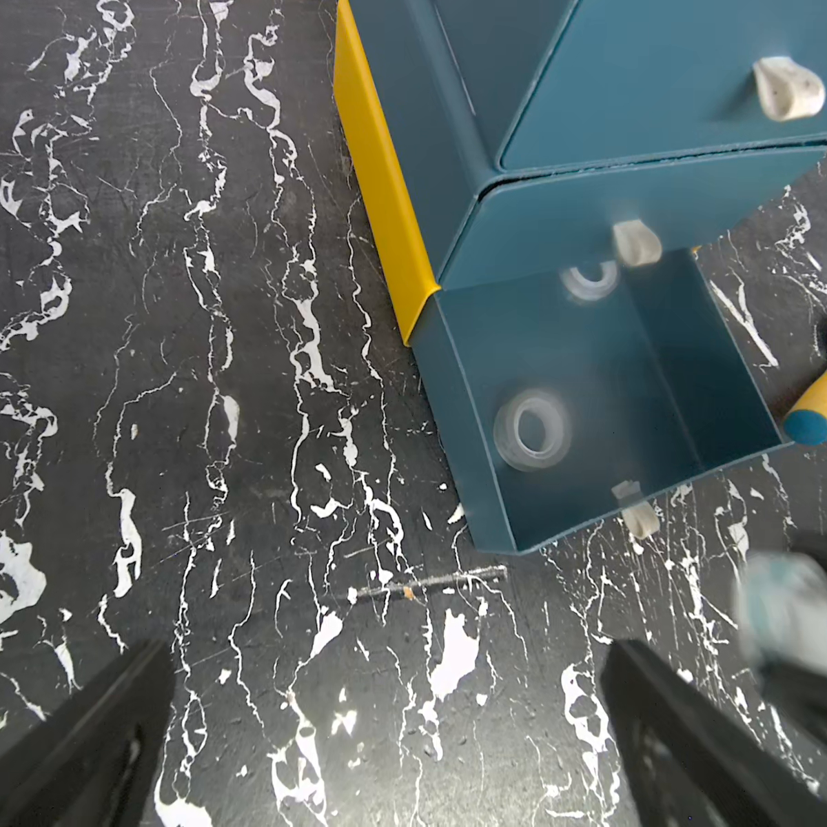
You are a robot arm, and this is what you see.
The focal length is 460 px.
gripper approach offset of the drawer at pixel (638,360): 10.0 inches
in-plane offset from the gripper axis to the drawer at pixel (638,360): right: 7.1 inches / down: 1.5 inches
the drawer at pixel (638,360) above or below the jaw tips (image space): above
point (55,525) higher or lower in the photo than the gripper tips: higher
